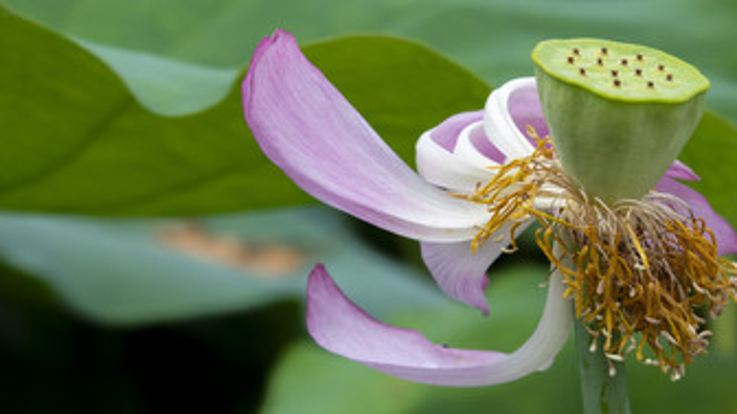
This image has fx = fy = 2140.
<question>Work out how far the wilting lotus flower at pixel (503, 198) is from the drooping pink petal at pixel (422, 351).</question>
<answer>6.5 cm.</answer>
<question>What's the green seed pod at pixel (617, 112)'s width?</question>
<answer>4.9 cm.</answer>
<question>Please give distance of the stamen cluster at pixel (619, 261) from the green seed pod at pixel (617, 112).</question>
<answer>5.1 cm.</answer>
